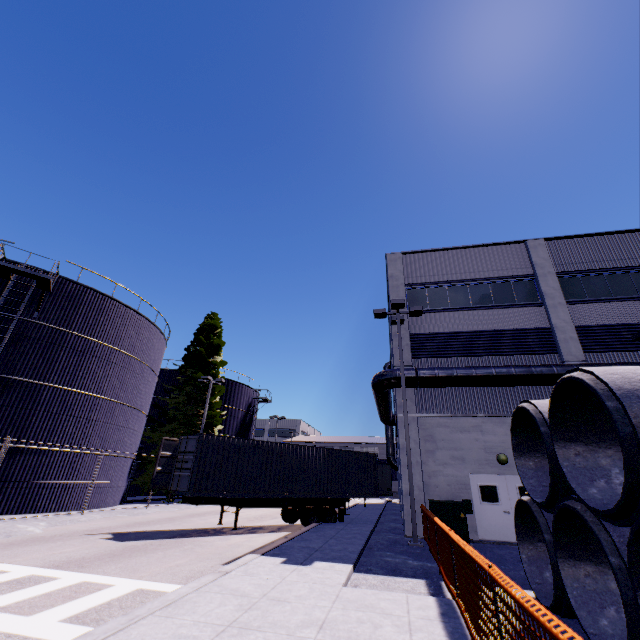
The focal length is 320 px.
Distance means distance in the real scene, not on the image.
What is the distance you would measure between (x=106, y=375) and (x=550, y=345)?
2533 centimetres

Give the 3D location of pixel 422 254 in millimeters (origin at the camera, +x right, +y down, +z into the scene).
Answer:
(6426, -4107, 20062)

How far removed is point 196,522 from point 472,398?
15185 millimetres

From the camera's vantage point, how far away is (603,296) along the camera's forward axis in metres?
16.8

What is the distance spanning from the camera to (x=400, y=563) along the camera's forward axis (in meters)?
9.16

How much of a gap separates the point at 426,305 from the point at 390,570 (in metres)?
13.3

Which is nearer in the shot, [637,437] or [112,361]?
[637,437]

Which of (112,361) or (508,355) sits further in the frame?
(112,361)

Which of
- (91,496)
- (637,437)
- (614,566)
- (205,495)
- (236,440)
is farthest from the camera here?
(91,496)

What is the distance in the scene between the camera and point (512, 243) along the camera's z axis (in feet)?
62.4

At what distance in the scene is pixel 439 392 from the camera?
16.2m

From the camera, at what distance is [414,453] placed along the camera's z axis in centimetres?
1501

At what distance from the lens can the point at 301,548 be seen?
981 centimetres

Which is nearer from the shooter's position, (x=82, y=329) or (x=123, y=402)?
(x=82, y=329)

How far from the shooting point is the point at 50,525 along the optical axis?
13305mm

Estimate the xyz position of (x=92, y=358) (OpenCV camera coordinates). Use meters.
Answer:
(-13.73, 2.32, 19.31)

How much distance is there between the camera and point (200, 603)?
5.27 m

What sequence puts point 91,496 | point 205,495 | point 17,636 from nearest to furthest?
point 17,636, point 205,495, point 91,496

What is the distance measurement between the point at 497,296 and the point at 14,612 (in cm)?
2058

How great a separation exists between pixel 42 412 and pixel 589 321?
93.8ft

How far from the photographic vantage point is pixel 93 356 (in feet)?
63.6

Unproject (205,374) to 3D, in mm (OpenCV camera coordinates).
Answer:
(-11707, 5572, 32719)

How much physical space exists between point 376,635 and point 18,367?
2035cm
